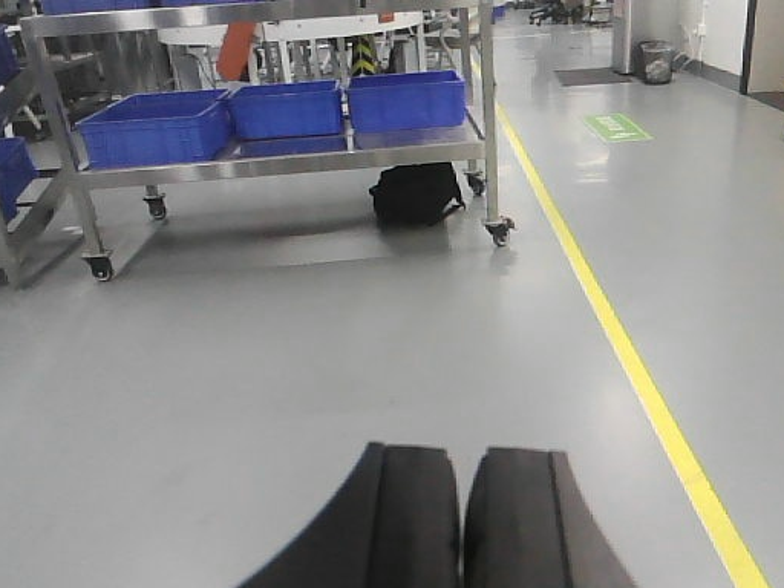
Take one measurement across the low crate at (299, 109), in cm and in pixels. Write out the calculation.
Real span ≈ 42.0 cm
Endpoints: (231, 115), (341, 106)
Apparent span = √((341 − 231)² + (115 − 106)²) = 110 px
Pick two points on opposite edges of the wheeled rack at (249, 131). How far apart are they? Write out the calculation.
Real span ≈ 143.7 cm
Endpoints: (59, 149), (493, 110)
Apparent span = √((493 − 59)² + (149 − 110)²) = 436 px
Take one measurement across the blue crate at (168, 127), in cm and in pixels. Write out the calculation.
Real span ≈ 52.5 cm
Endpoints: (82, 134), (230, 123)
Apparent span = √((230 − 82)² + (134 − 123)²) = 148 px
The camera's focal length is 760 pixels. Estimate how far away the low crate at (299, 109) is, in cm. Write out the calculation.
Distance = focal length × real span ÷ apparent span = 760 × 42.0 ÷ 110 = 290.2 cm
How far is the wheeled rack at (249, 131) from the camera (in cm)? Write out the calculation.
Distance = focal length × real span ÷ apparent span = 760 × 143.7 ÷ 436 = 250.5 cm
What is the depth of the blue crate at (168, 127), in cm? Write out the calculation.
Distance = focal length × real span ÷ apparent span = 760 × 52.5 ÷ 148 = 269.6 cm
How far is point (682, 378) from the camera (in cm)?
189.1
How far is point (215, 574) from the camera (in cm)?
135.9
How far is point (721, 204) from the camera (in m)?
3.093
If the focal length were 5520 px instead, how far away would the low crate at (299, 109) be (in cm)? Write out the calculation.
Distance = focal length × real span ÷ apparent span = 5520 × 42.0 ÷ 110 = 2107.6 cm
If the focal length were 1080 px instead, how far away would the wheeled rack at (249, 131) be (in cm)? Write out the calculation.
Distance = focal length × real span ÷ apparent span = 1080 × 143.7 ÷ 436 = 356.0 cm
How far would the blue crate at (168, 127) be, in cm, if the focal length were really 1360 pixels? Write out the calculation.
Distance = focal length × real span ÷ apparent span = 1360 × 52.5 ÷ 148 = 482.4 cm
